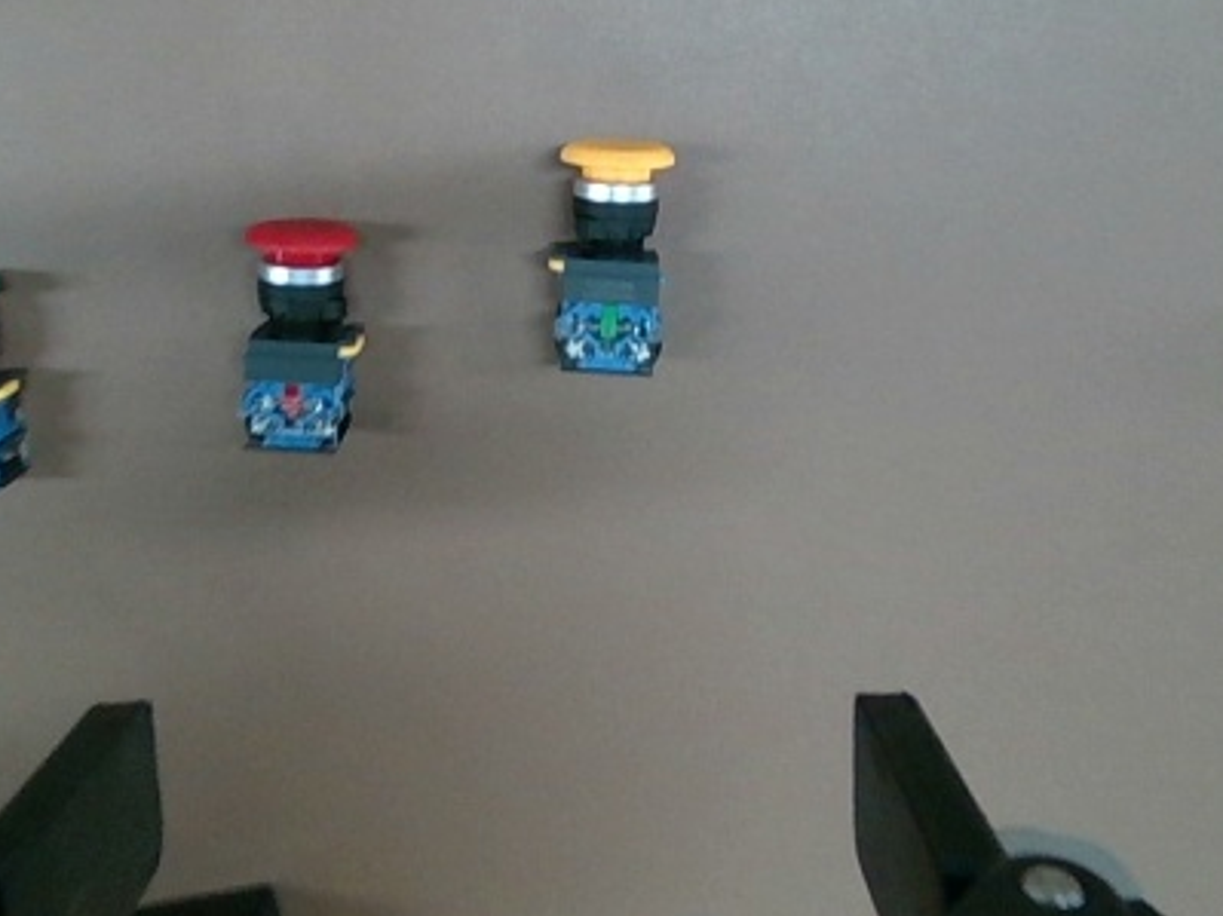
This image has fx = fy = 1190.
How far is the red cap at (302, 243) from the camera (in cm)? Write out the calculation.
True span ≈ 3.6 cm
Opposite edges: (249, 243), (357, 243)
Span in pixels = 357 − 249 = 108 px
Distance = focal length × true span / span in pixels = 1190 × 3.6 / 108 = 39.7 cm
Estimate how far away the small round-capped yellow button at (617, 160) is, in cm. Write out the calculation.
True span ≈ 3.8 cm
Opposite edges: (562, 160), (675, 160)
Span in pixels = 675 − 562 = 113 px
Distance = focal length × true span / span in pixels = 1190 × 3.8 / 113 = 40.0 cm
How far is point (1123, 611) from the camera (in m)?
0.447
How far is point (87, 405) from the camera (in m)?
0.440
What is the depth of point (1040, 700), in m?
0.454
